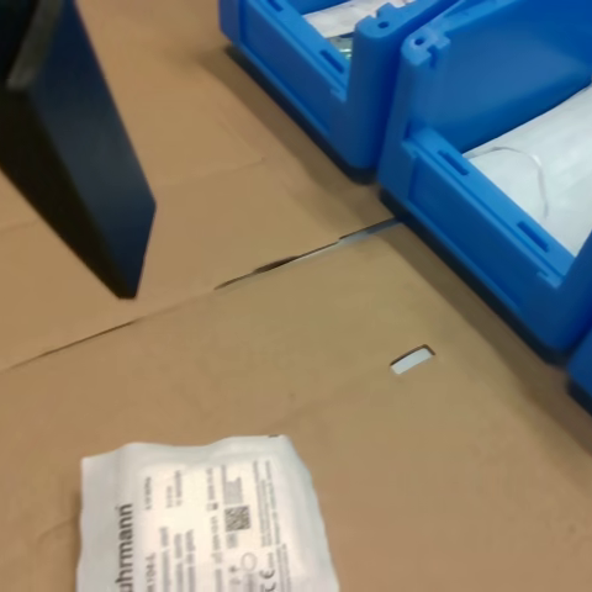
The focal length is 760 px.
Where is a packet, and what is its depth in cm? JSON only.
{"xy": [202, 518], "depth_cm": 26.5}
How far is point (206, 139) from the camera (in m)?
0.45
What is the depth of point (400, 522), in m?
0.32
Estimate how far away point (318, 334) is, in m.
0.37
